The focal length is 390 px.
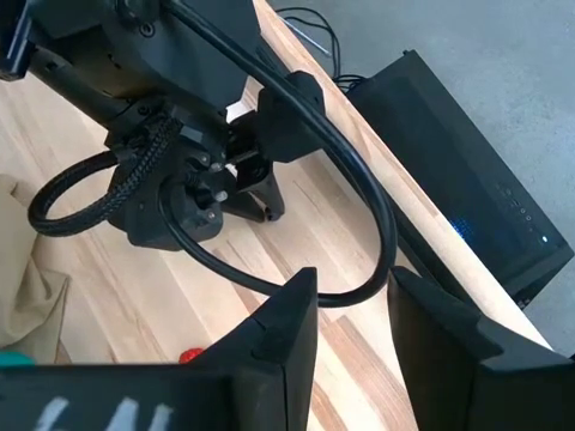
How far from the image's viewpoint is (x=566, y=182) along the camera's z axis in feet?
3.448

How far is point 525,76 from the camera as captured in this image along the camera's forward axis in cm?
113.1

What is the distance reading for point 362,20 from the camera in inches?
51.61

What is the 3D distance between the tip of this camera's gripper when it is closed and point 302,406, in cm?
4.0

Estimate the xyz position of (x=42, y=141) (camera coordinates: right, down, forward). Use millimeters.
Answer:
(-267, -81, 445)

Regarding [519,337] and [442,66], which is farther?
[442,66]

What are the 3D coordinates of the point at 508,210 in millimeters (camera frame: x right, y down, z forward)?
(372, -9, 622)

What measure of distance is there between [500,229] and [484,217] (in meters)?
0.032

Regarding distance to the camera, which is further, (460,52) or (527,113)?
(460,52)

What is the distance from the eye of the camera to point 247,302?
0.353 m

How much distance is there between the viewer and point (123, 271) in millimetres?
393

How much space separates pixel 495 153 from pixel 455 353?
684 mm

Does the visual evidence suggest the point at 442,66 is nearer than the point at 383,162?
No

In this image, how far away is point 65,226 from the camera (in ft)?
0.714

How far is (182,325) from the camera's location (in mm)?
367

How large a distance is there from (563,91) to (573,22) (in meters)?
0.230

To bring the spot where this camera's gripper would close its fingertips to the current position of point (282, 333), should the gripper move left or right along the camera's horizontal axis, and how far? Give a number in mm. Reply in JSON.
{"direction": "left", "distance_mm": 20}

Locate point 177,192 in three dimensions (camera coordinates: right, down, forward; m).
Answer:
(-0.065, -0.014, 0.239)

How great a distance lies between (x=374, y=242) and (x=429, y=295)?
249 mm

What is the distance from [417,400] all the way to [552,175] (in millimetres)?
1245

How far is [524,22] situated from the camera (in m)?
1.158

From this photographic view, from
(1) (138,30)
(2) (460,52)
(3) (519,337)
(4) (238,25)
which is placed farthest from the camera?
(2) (460,52)

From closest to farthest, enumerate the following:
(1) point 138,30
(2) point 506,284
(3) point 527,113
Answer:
(1) point 138,30
(2) point 506,284
(3) point 527,113

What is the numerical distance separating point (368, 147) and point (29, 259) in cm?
35.2

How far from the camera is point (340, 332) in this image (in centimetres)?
32.5

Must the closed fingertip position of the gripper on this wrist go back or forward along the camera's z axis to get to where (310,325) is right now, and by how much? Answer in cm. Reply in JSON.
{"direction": "back", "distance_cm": 2.3}

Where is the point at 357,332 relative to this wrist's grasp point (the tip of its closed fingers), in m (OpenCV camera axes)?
(0.039, 0.079, 0.213)
